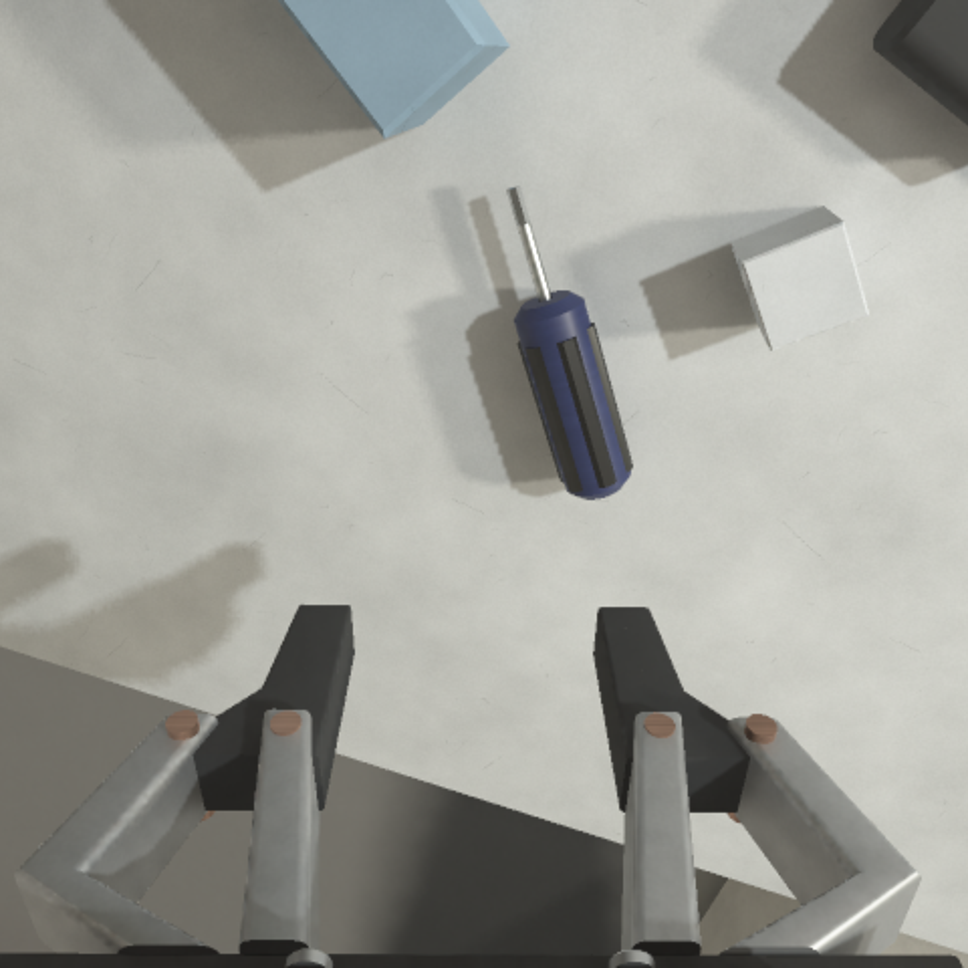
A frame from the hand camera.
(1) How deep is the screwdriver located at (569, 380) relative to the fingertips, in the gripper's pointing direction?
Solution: Close to 9.5 centimeters.
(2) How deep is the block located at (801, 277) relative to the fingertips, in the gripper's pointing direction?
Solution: Close to 8.4 centimeters.
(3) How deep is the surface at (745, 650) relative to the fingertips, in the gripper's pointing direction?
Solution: Close to 10.1 centimeters.
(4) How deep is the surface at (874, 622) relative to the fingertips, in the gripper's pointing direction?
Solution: Close to 9.6 centimeters.
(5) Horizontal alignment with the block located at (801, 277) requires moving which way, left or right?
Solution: My answer: right.
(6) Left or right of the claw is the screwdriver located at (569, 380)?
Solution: For the screwdriver located at (569, 380), it's right.
